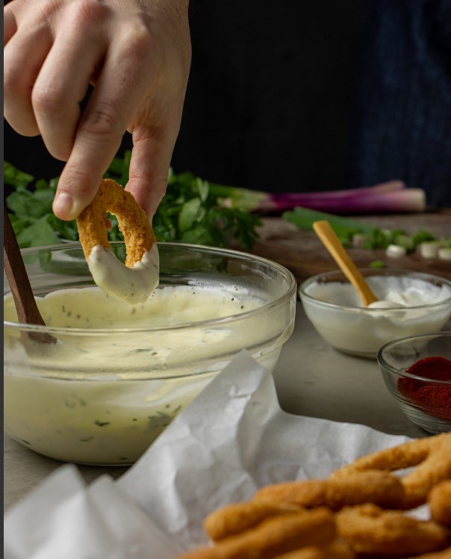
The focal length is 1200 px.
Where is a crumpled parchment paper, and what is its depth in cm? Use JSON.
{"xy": [186, 474], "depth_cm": 49.1}
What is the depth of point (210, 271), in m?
0.659
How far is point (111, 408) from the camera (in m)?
0.536
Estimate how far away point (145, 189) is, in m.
0.611
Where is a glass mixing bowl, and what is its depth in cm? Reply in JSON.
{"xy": [134, 346], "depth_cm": 52.8}
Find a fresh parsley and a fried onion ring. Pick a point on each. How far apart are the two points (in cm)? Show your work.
Fresh parsley: at (169, 218), depth ≈ 81.0 cm
Fried onion ring: at (339, 491), depth ≈ 46.5 cm
Difference across the image ≈ 14.8 cm
Depth difference = 81.0 − 46.5 = 34.5 cm
Total distance = √(difference across the image² + depth difference²) = √(14.8² + 34.5²) = 37.5 cm
